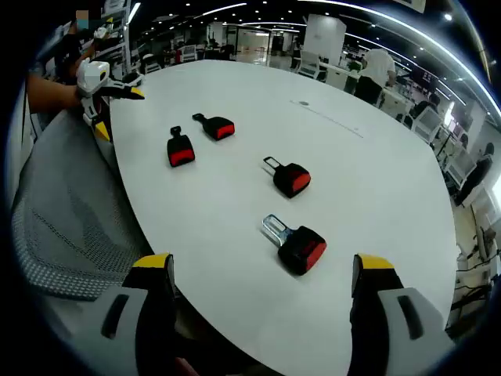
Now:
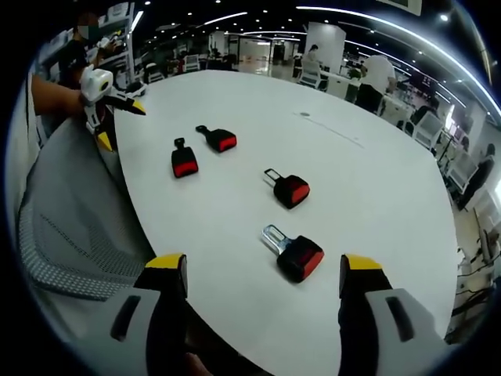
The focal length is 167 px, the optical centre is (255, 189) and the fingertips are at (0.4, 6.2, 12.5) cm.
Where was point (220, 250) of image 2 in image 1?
[217, 241]
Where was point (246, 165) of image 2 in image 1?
[244, 153]
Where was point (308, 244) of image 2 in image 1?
[311, 235]
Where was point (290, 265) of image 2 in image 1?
[292, 257]
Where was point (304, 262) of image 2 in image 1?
[307, 254]
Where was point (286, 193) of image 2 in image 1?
[286, 181]
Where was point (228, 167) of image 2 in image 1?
[225, 155]
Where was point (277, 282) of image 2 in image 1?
[278, 275]
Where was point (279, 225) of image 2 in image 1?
[280, 215]
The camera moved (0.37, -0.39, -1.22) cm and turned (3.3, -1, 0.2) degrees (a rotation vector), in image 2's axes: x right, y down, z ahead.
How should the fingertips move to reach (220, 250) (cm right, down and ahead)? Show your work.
Match in image 1: (217, 241)
Lens distortion: small
Corrected for the turn = (217, 241) rotated by (-3.3, 1, -0.2) degrees = (220, 252)
Parallax in y = 252 - 250 = 2 px, too small to triangulate
Depth ≈ 22.3 cm
Right of the camera ≈ -5.0 cm
Down from the camera ≈ 8.7 cm
From the fingertips = (right, down, depth) - fingertips = (-5.0, 8.7, 22.3) - (0.4, 6.2, 12.5) = (-5.4, 2.5, 9.8) cm
If I closed now, would that point be between the fingertips? no
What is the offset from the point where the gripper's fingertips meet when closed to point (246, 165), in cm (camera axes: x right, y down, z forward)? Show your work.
Match in image 1: (244, 153)
Lens distortion: small
Corrected for the turn = (244, 153) rotated by (-3.3, 1, -0.2) degrees = (247, 163)
Parallax in y = 163 - 165 = -2 px, too small to triangulate
Depth ≈ 36.2 cm
Right of the camera = (x - centre x) * depth / focal length = (246 - 255) * 36.2 / 167 = -2.0 cm
Down from the camera = (y - centre y) * depth / focal length = (165 - 189) * 36.2 / 167 = -5.2 cm
From the fingertips = (right, down, depth) - fingertips = (-2.0, -5.2, 36.2) - (0.4, 6.2, 12.5) = (-2.4, -11.4, 23.7) cm
If I closed now, would that point be between the fingertips? no
